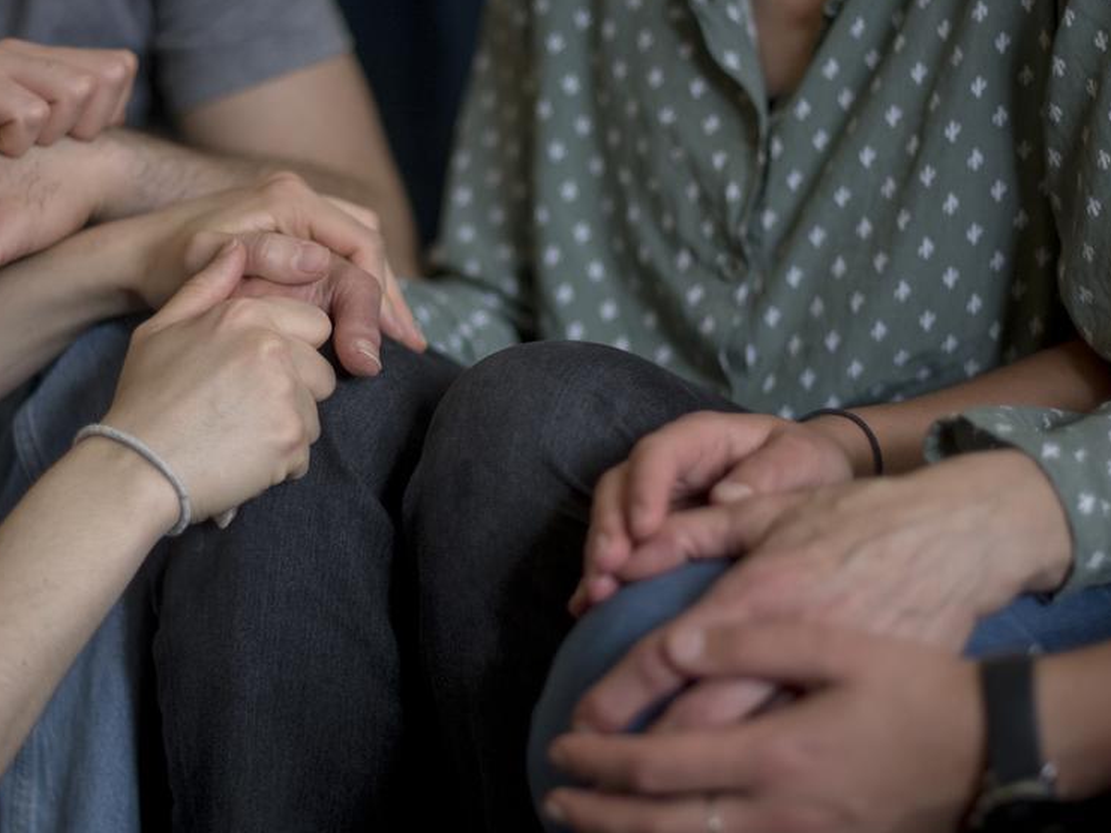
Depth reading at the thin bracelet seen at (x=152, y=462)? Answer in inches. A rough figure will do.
about 40 in
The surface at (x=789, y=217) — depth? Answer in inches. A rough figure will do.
about 49 in
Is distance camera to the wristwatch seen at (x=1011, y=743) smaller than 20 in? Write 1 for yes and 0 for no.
0
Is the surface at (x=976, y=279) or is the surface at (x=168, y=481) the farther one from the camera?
the surface at (x=976, y=279)
